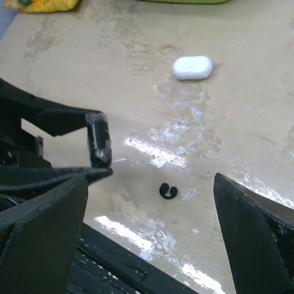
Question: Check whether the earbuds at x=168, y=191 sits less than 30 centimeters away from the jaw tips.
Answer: yes

